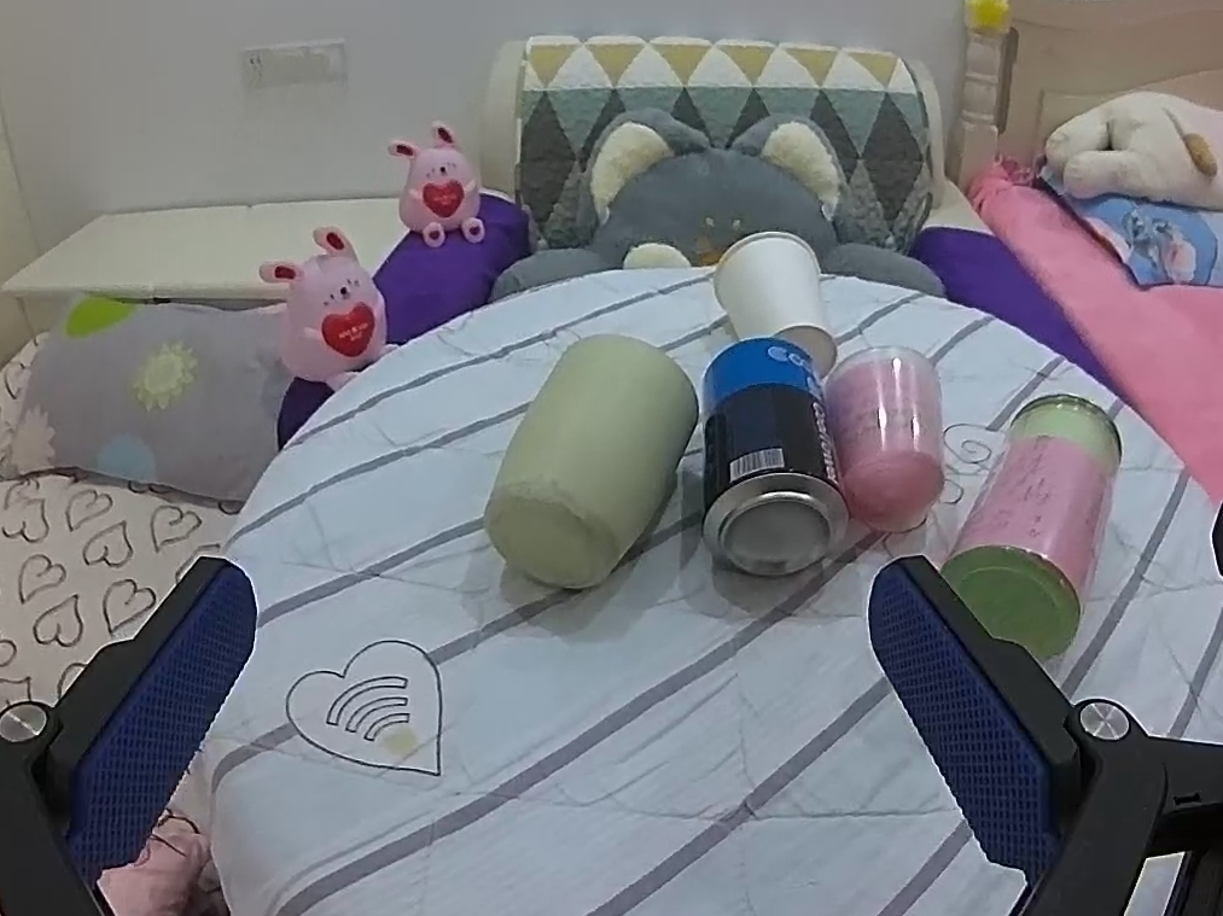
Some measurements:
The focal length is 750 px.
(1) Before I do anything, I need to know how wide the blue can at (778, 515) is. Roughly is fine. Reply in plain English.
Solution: Width-wise, the blue can at (778, 515) comes in at 57 millimeters.
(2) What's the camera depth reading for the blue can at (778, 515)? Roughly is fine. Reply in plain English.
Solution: The blue can at (778, 515) lies at roughly 293 millimeters from the camera.
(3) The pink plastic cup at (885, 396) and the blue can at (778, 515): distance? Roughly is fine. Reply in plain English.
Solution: The real-world distance between the pink plastic cup at (885, 396) and the blue can at (778, 515) is approximately 90 millimeters.
